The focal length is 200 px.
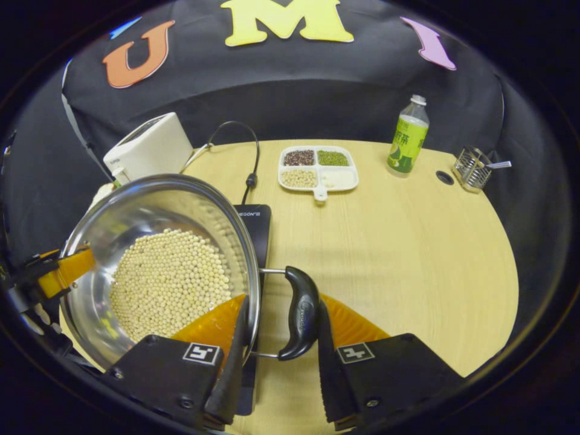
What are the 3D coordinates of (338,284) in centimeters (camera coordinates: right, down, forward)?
(6.8, 10.5, 24.6)

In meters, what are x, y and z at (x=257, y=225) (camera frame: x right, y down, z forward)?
(-0.043, 0.012, 0.250)

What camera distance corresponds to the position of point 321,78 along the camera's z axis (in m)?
0.400

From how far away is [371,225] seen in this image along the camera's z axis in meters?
0.305

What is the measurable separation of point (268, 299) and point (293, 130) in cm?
52.6

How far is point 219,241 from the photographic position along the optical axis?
0.639ft

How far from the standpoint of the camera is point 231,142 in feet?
1.759

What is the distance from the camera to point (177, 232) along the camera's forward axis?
0.217 m

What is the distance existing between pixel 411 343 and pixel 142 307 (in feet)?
0.825

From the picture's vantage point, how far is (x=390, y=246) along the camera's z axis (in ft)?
0.908

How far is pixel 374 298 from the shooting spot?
228 mm

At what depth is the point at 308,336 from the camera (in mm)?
97

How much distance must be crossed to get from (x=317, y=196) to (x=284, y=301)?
199 millimetres

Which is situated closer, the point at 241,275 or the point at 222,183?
the point at 241,275

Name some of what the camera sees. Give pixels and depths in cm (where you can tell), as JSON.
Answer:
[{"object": "divided dish", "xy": [318, 167], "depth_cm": 37.9}, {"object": "wire basket", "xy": [473, 168]}, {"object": "wooden bench", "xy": [408, 241], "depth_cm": 28.0}, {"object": "green bottle", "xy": [407, 136], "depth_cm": 29.3}]

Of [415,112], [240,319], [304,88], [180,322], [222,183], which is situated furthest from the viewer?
[304,88]

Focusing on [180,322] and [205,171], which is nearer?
[180,322]

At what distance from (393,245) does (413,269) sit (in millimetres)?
57
